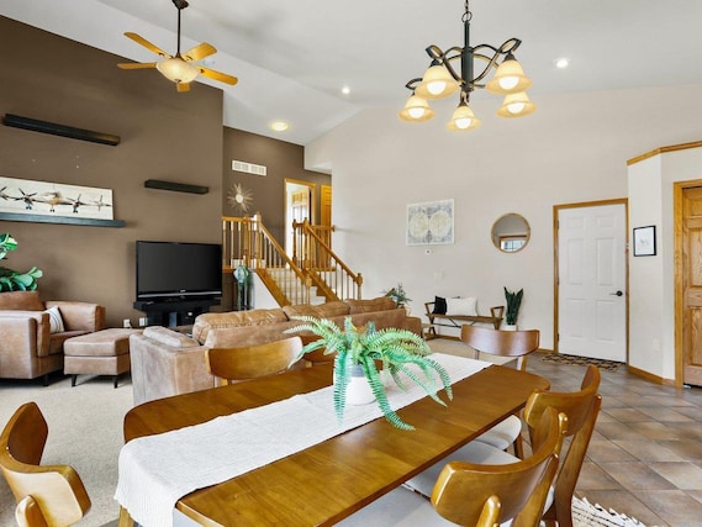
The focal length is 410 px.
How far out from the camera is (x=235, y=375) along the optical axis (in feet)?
6.13

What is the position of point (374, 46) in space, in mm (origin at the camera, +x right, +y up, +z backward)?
(285, 2635, -4974)

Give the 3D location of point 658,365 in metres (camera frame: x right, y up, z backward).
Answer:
(3.28, -1.09, -4.35)

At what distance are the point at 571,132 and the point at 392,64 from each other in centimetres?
261

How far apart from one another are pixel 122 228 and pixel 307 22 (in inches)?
153

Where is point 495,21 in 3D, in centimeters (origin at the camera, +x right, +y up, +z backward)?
(140, 234, -395)

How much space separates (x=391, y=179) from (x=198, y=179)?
344cm

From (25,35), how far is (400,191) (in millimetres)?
5792

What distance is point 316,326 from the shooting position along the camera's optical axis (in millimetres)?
1471

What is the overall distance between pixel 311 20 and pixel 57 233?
4.26m

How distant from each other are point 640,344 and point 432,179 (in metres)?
3.95

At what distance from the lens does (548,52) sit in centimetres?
444

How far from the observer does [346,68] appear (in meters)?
5.90

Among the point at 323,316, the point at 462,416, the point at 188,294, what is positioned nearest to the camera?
the point at 462,416

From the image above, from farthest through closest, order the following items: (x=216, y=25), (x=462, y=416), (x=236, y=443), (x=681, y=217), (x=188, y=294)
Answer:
1. (x=188, y=294)
2. (x=216, y=25)
3. (x=681, y=217)
4. (x=462, y=416)
5. (x=236, y=443)

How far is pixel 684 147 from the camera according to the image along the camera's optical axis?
4.14 m

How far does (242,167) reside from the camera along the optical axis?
826 centimetres

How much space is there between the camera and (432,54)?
2.51m

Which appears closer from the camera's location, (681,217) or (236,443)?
(236,443)

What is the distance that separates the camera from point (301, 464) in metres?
1.02

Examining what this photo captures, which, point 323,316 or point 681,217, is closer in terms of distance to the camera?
point 323,316

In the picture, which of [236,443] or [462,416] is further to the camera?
[462,416]

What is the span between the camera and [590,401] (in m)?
1.28
